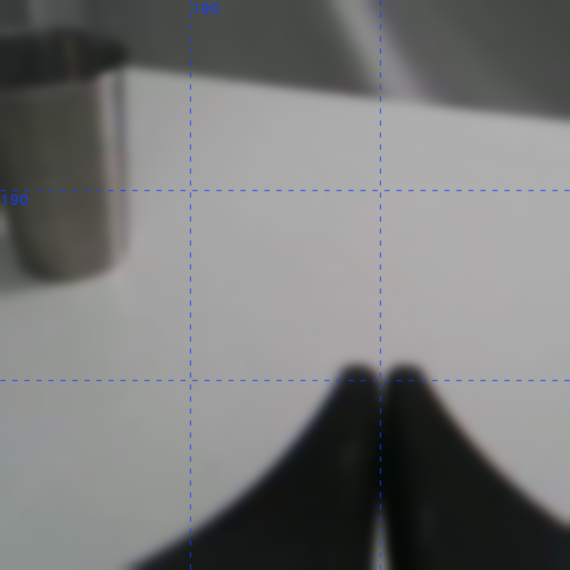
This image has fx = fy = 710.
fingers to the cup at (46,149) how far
The cup at (46,149) is 29 centimetres away.

